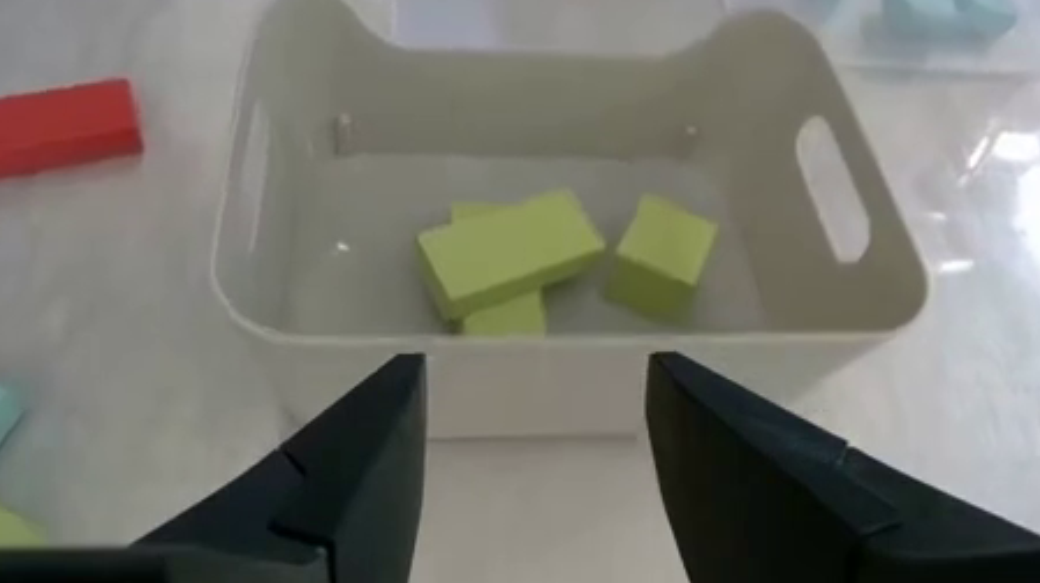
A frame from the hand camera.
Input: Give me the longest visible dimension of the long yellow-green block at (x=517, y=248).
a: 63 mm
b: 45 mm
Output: a
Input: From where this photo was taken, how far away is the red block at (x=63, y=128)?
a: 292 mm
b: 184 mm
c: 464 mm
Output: a
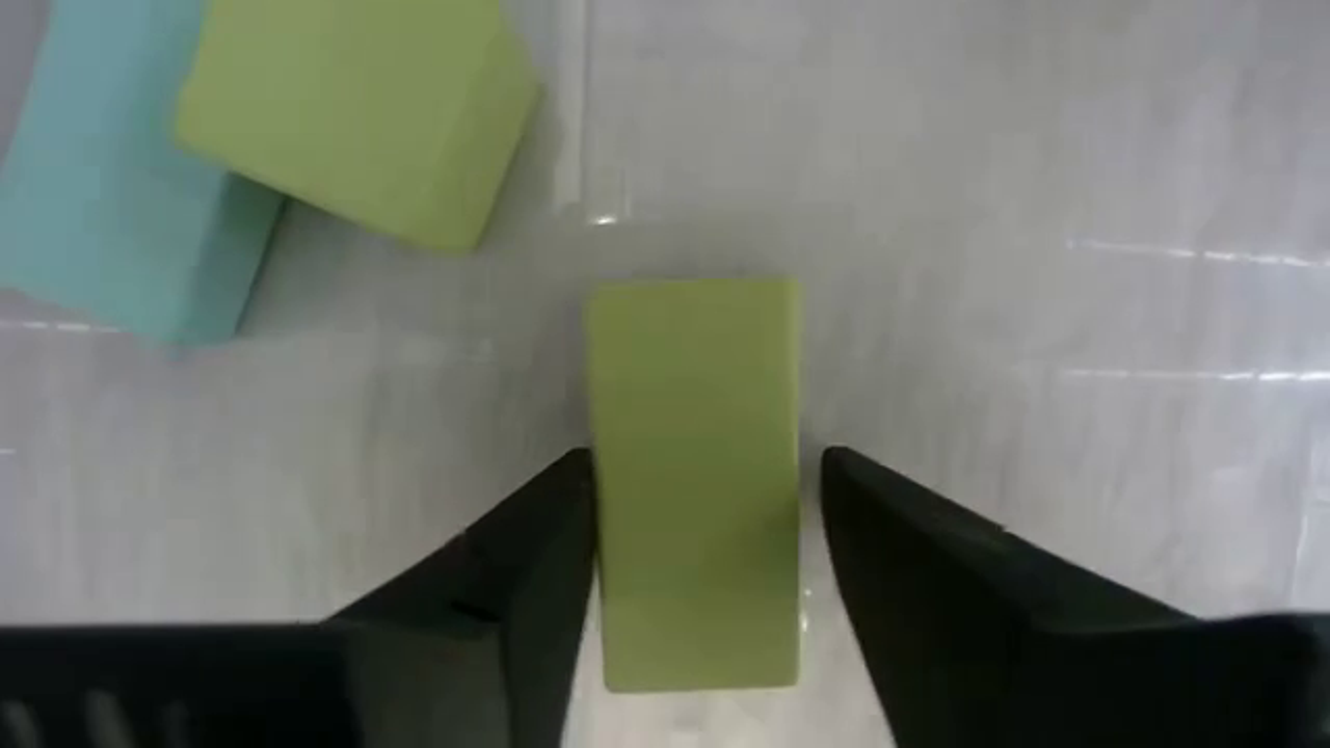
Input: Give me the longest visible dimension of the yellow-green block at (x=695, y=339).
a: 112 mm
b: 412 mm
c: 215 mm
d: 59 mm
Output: d
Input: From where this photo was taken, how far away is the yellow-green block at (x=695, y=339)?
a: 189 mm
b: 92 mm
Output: b
